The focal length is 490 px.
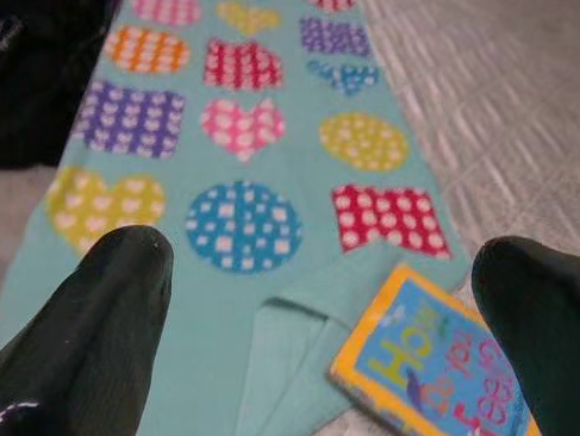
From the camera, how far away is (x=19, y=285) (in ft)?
1.39

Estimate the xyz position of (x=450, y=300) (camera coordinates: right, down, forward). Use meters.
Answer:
(0.166, 0.086, 0.495)

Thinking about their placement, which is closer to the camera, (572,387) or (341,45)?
(572,387)

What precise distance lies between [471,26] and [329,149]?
63.7cm

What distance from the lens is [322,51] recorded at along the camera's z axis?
0.84 metres

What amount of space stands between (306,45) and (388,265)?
488mm

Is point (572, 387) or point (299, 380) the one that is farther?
point (299, 380)

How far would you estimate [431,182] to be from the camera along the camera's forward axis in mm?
637

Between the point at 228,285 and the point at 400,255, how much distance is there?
0.19m

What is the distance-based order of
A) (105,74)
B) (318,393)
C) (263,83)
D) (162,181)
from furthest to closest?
(263,83) > (105,74) > (162,181) > (318,393)

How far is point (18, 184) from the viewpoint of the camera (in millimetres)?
1019

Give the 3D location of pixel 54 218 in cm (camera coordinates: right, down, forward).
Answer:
(-23.1, 0.1, 47.8)

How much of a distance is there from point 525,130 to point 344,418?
59.8 cm

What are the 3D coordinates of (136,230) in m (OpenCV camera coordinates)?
(-0.030, 0.003, 0.095)

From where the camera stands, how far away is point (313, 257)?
0.51 meters

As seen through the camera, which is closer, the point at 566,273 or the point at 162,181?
the point at 566,273

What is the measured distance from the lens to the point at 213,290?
1.503 ft

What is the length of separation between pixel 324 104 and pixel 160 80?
0.24 m

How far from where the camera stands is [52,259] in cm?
45.0

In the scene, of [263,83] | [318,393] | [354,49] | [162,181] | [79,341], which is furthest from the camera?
[354,49]

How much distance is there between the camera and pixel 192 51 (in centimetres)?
75.3

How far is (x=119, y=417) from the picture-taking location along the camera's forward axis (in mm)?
75

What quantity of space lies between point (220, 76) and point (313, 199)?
27.1cm
